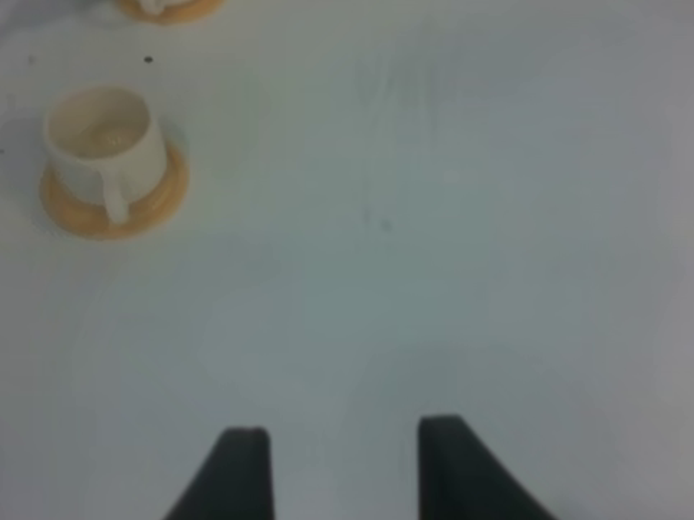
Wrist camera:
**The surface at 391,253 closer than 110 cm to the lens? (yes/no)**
Yes

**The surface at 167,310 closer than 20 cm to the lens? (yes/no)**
No

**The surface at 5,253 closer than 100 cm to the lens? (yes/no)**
Yes

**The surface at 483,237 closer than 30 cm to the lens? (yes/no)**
No

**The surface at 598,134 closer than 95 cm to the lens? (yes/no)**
Yes

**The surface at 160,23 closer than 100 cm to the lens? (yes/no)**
Yes

